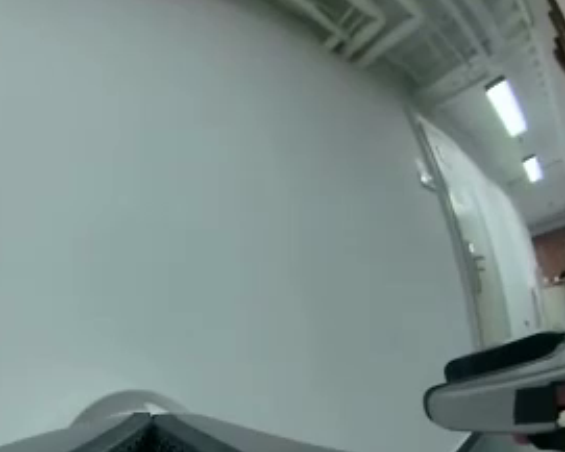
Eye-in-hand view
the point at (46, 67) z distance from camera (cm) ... 58.3
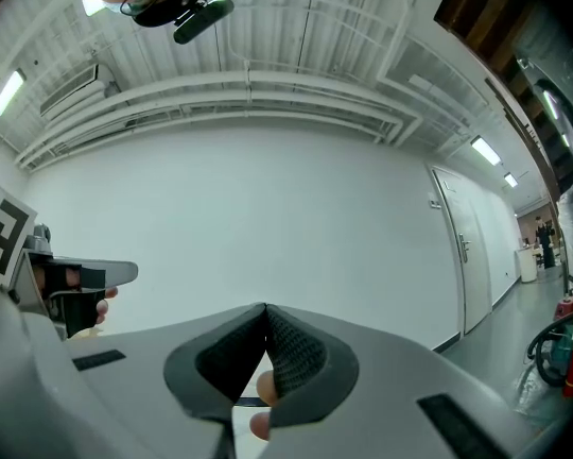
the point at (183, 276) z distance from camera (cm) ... 86.0
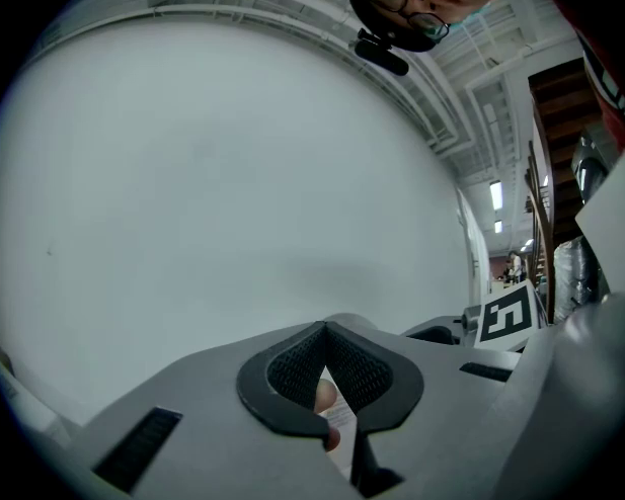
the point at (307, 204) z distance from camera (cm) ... 37.8
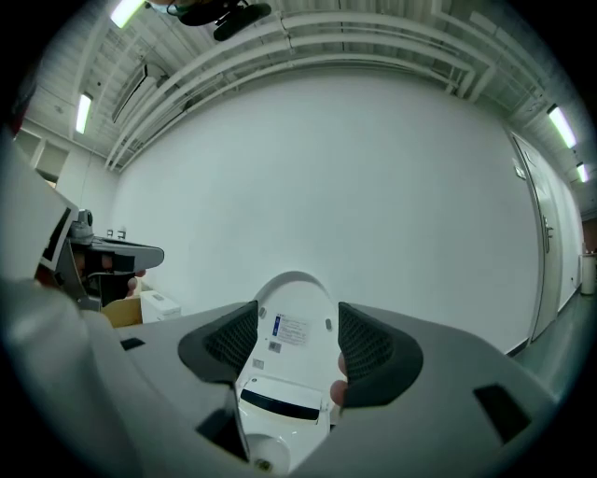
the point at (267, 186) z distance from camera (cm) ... 69.0
